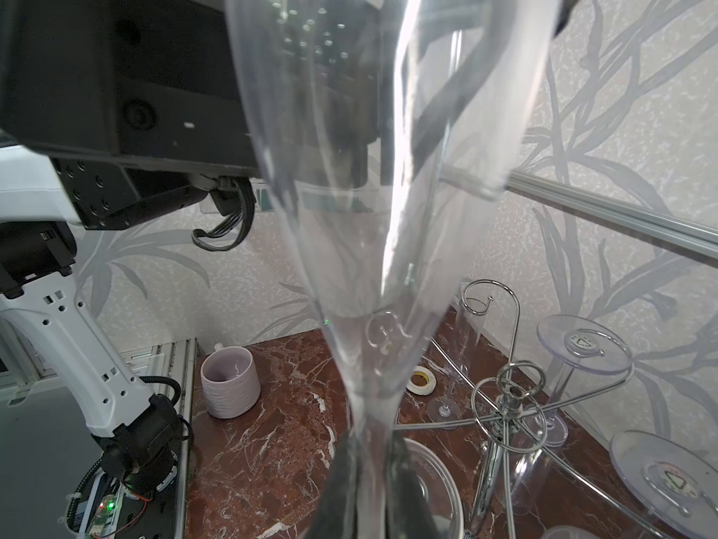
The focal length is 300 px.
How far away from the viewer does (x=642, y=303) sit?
51.1 cm

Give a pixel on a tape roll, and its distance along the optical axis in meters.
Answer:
(422,378), 0.673 meters

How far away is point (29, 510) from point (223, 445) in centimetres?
26.2

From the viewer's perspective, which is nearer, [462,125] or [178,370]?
[462,125]

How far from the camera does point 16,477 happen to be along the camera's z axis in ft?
1.610

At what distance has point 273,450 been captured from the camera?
534mm

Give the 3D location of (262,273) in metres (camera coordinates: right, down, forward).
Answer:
(-0.240, 0.010, 0.763)

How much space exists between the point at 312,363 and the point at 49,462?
0.457 m

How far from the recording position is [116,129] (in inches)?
3.17

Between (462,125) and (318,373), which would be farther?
(318,373)

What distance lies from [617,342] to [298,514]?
1.534ft

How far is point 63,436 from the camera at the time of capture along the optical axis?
1.798 ft

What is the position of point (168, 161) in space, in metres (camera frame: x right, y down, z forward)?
(-0.057, -0.030, 0.093)

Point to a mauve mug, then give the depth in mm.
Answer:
(229, 382), 547 mm

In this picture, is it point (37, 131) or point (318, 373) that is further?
point (318, 373)

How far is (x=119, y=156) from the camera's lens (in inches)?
3.31

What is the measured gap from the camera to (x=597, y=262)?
569 millimetres

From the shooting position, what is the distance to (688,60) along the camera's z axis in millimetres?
423

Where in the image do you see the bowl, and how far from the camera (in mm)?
(437, 499), 178 mm

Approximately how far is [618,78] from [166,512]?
95.5 centimetres
